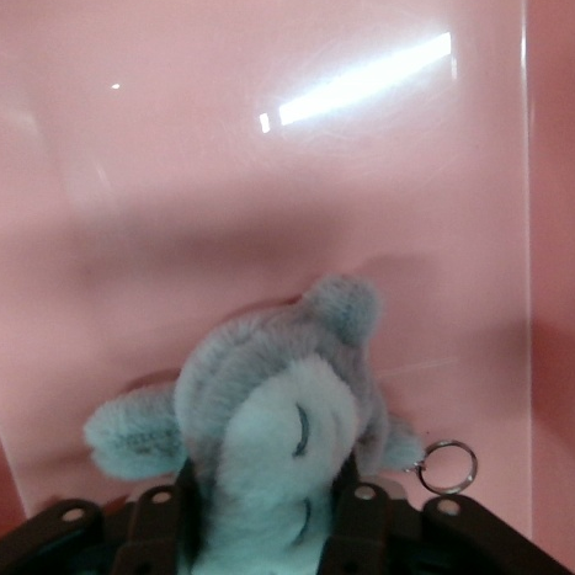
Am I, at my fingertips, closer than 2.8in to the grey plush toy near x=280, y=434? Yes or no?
Yes
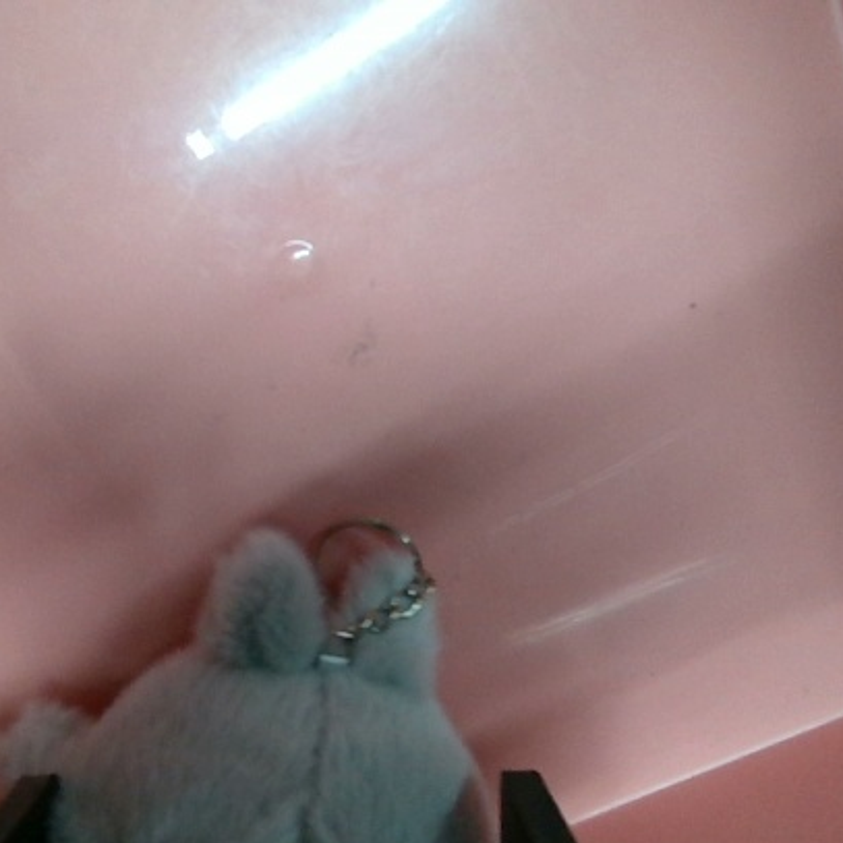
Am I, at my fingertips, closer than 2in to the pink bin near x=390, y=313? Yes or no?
No
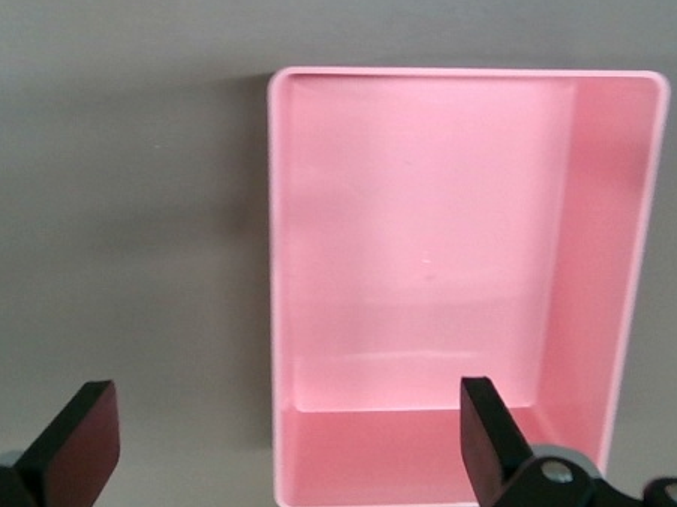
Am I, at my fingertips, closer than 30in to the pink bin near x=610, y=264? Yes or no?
Yes
